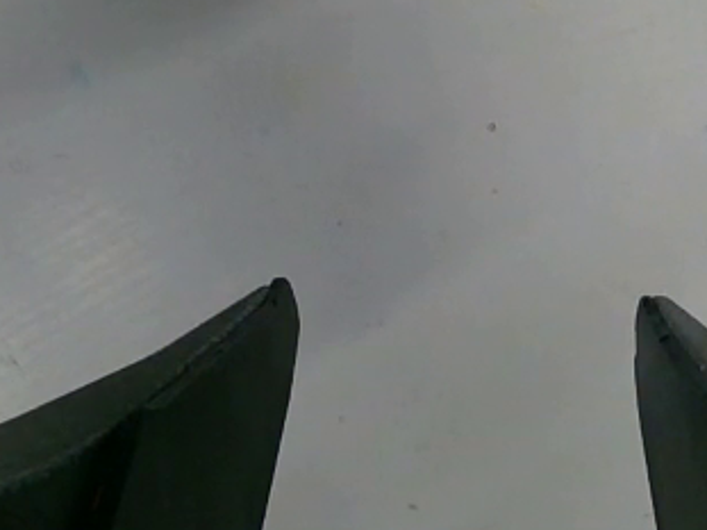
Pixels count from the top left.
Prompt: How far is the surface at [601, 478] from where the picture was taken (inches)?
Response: 14.7 inches

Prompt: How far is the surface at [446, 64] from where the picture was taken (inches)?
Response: 11.2 inches

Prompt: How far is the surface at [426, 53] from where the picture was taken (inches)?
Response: 11.1 inches

